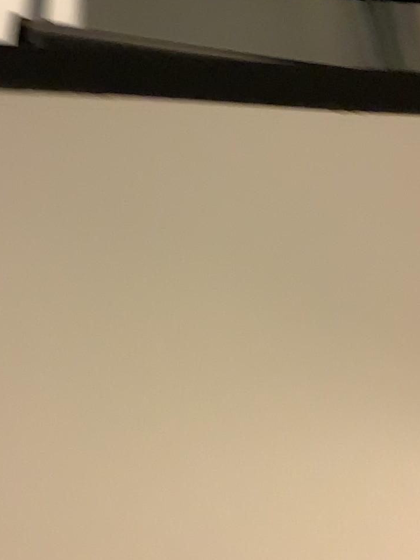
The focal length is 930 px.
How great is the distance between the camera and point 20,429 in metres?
0.64

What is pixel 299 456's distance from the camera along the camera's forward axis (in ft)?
2.22

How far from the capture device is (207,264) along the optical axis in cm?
73

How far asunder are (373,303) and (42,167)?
0.94 feet

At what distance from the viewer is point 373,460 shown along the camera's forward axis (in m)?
0.68

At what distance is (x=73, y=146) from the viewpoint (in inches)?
30.1

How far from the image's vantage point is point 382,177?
81 cm

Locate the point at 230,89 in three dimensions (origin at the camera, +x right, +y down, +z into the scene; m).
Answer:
(0.02, -0.17, 0.83)

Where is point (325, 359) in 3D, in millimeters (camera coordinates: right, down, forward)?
(89, 61, 713)

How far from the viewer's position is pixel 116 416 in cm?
66

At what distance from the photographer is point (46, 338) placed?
0.68 m

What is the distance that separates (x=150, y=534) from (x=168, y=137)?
33 centimetres

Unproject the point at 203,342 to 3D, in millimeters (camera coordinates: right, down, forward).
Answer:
(-5, 47, 702)

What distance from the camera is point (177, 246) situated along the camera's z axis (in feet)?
2.42
